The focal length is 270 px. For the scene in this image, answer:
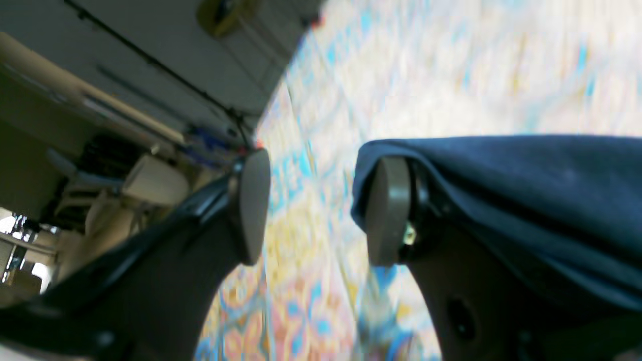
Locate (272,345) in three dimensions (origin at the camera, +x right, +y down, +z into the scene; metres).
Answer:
(-0.056, 0.168, 0.281)

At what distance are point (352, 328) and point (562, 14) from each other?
34.1cm

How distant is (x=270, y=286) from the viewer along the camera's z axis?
330 millimetres

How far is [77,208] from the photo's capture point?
2.486m

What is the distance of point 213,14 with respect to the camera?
4.834 ft

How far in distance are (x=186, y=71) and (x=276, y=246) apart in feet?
5.641

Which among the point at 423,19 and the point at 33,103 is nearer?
the point at 423,19

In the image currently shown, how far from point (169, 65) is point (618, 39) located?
1.951 meters

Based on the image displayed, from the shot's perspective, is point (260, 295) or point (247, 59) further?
point (247, 59)

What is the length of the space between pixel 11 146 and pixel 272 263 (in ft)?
10.483

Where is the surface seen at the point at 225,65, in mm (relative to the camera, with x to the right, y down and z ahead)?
(-622, -731, 1684)

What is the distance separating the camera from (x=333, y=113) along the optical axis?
16.93 inches

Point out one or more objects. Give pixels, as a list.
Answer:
- t-shirt (526,190)

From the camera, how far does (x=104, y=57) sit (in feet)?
5.143

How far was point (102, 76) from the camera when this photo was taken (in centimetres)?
163.6

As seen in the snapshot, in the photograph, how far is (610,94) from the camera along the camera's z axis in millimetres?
189

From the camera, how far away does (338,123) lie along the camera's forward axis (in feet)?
1.326
